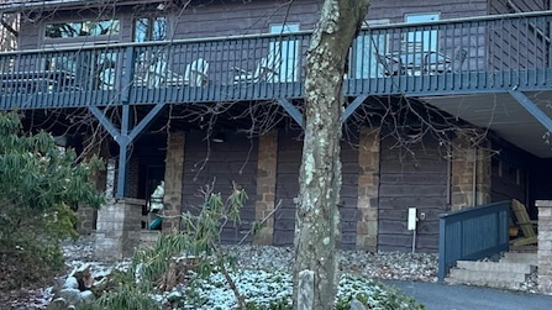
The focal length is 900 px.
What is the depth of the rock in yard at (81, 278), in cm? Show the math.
Edge pixels: (79, 267), (88, 289)
Actual size ≈ 27.4 cm
Apparent size = √((88 − 79)² + (289 − 267)²) = 24 px
Depth = focal length × actual size ÷ apparent size = 900 × 27.4 ÷ 24 = 1027.5 cm
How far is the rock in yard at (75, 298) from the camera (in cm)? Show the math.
Edge pixels: (56, 295), (92, 299)
Actual size ≈ 39.1 cm
Apparent size = √((92 − 56)² + (299 − 295)²) = 36 px
Depth = focal length × actual size ÷ apparent size = 900 × 39.1 ÷ 36 = 977.5 cm
